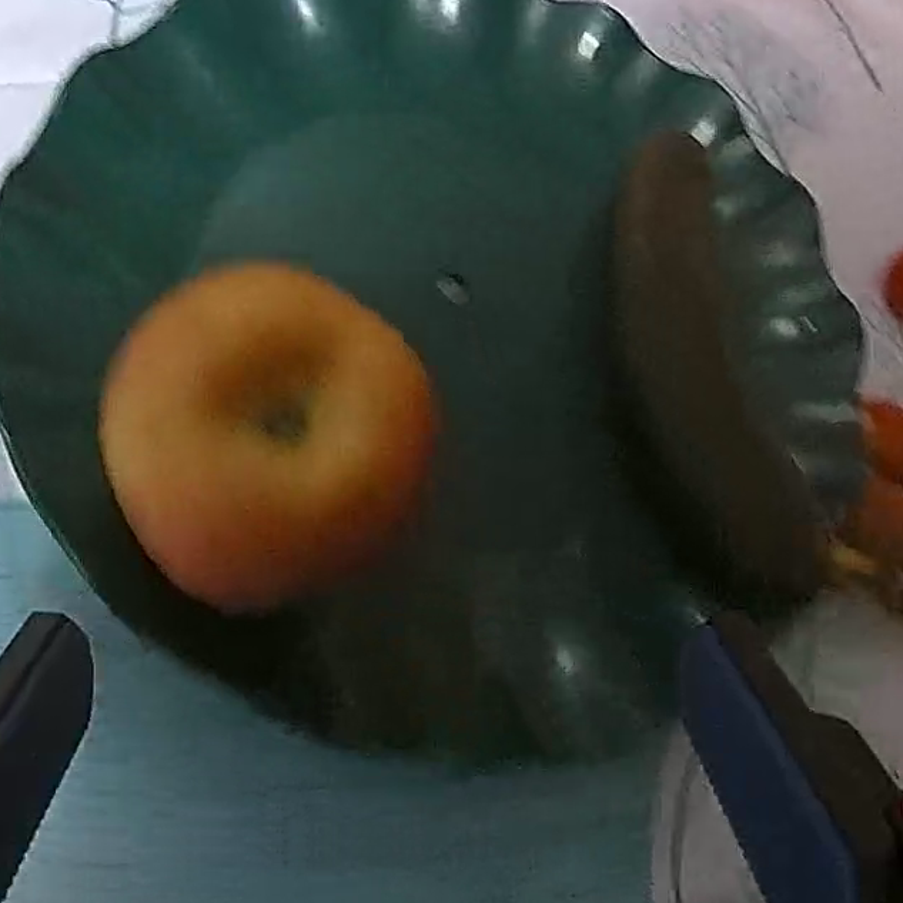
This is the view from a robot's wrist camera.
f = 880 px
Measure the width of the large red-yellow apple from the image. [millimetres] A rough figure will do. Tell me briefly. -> Best guess: 63 mm.
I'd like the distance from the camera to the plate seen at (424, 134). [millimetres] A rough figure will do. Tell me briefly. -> It's 261 mm away.
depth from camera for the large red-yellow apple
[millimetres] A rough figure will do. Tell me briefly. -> Approximately 157 mm.
